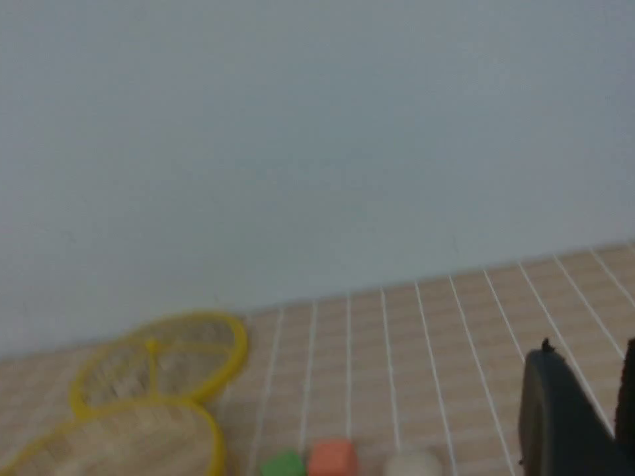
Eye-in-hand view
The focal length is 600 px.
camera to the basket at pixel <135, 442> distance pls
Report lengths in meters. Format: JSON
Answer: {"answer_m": 0.624}
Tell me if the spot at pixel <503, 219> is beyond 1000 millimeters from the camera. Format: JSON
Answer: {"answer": false}
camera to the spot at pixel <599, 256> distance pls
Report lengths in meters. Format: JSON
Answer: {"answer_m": 0.775}
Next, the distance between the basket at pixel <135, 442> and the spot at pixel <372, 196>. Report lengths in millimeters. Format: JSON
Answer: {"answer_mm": 395}
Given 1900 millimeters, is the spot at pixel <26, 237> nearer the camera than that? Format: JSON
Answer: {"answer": true}
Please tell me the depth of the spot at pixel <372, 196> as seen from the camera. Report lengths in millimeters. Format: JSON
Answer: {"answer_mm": 767}
